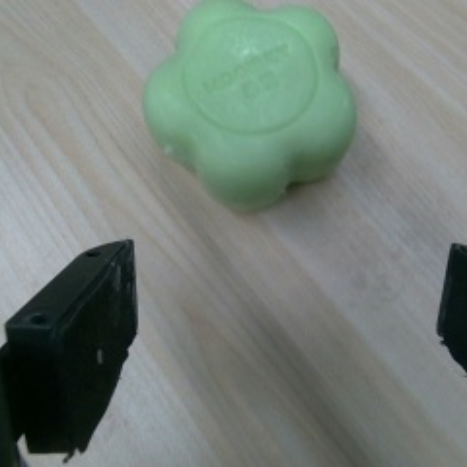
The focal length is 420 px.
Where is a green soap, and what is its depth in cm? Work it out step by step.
Location: (251, 104)
Endpoints: (175, 51), (344, 151)
Size in the image = √((344 − 175)² + (151 − 51)²) = 196 px
Real size ≈ 5.8 cm
Distance = focal length × real size / size in the image = 420 × 5.8 / 196 = 12.4 cm
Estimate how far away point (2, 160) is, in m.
0.155
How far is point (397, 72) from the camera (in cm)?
16.0
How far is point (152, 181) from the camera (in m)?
0.153
